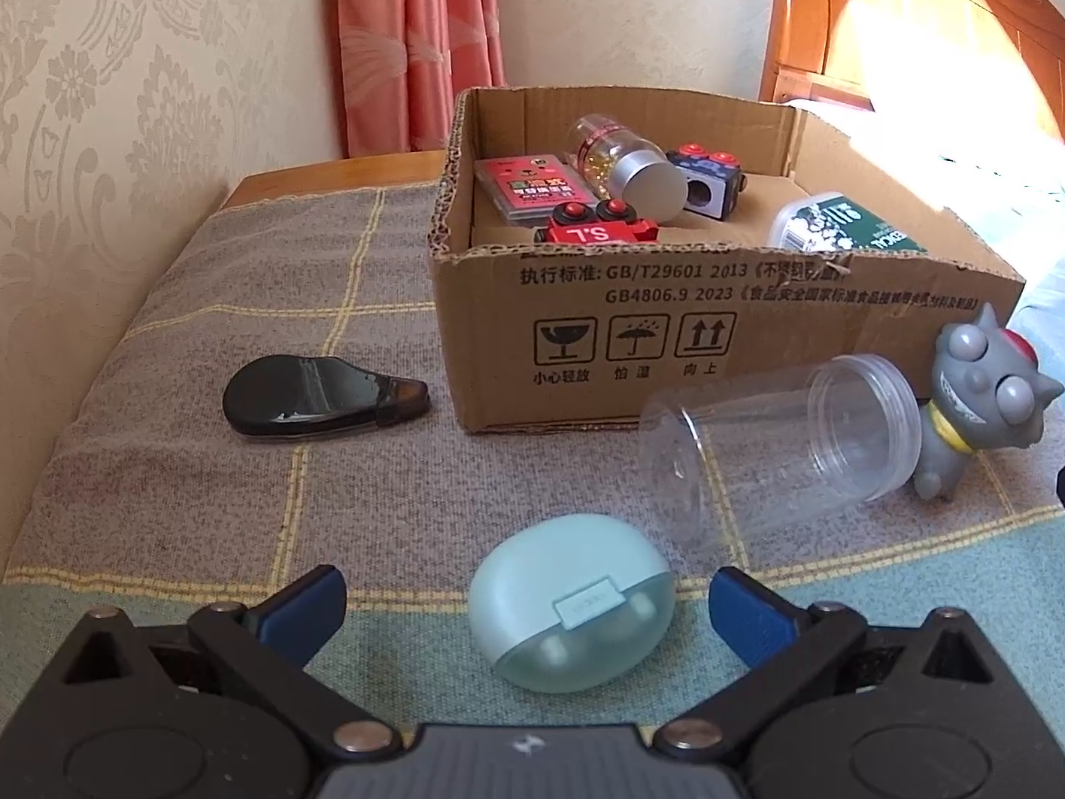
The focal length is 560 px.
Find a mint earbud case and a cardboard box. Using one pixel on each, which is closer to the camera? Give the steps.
Mint earbud case: pixel (570, 603), depth ≈ 14.6 cm
Cardboard box: pixel (693, 325), depth ≈ 18.0 cm
Depths: 14.6 < 18.0
Closer: mint earbud case
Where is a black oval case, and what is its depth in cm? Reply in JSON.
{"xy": [313, 400], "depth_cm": 21.2}
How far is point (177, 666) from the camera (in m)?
0.08
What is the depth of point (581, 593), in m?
0.15
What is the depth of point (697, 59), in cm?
116.6
